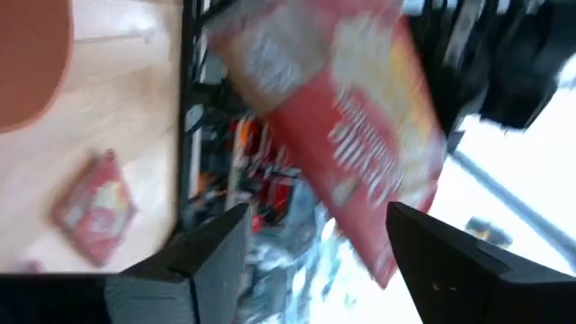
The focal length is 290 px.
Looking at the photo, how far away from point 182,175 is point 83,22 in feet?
1.489

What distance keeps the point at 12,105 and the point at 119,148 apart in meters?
0.328

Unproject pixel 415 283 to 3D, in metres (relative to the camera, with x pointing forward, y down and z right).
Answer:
(0.086, 0.036, 0.037)

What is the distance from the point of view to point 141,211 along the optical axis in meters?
0.551

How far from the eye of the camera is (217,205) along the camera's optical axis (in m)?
3.620

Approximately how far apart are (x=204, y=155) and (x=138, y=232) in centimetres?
255.6

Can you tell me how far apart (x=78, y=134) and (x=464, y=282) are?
0.392 metres

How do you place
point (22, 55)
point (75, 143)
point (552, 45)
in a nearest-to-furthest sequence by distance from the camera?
1. point (22, 55)
2. point (552, 45)
3. point (75, 143)

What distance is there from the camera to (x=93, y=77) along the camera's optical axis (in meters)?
0.337

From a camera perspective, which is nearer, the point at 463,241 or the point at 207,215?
the point at 463,241

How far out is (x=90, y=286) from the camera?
0.035m

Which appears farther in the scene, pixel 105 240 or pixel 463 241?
pixel 105 240

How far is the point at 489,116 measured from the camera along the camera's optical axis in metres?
0.253

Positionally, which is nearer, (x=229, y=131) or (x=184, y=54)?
(x=184, y=54)

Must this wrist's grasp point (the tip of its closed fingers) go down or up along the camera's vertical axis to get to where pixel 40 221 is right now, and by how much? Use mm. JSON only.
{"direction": "down", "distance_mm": 42}

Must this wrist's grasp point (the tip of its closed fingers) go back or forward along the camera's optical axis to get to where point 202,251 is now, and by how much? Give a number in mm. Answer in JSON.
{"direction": "back", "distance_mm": 42}

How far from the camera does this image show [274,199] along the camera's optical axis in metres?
4.798

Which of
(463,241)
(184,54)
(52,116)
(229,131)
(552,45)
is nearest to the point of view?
(463,241)

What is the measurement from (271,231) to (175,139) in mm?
4187

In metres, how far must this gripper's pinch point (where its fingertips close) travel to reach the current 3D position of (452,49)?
0.168

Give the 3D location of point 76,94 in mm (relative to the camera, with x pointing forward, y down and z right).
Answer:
(314, -76, -232)

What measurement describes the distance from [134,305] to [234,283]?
0.155 ft

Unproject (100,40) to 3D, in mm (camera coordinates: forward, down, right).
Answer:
(336, -143, -221)

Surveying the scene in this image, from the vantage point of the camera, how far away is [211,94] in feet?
2.141

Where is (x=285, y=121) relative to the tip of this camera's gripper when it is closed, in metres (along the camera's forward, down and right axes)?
(0.016, -0.037, -0.012)

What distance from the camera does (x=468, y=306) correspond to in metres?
0.064

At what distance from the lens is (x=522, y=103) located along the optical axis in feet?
0.755
